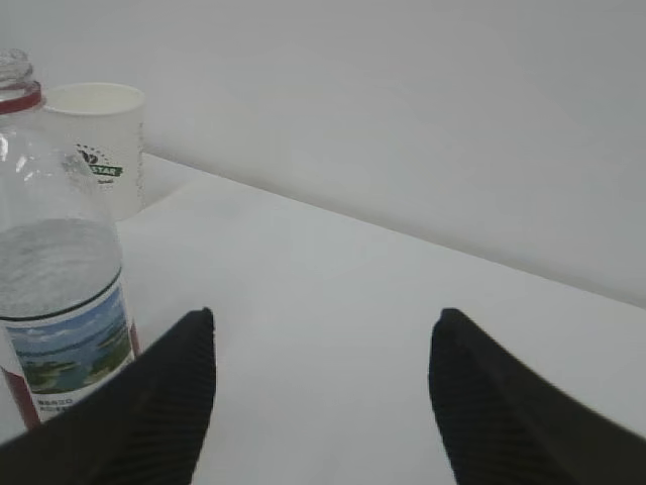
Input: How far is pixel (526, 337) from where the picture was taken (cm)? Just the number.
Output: 38.8
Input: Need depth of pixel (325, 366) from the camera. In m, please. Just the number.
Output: 0.354
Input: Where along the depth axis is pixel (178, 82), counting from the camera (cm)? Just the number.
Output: 57.1
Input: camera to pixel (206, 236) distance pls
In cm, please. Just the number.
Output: 48.5
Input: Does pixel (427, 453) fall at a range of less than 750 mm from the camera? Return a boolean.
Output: True
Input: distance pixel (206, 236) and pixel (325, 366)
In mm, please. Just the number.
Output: 197
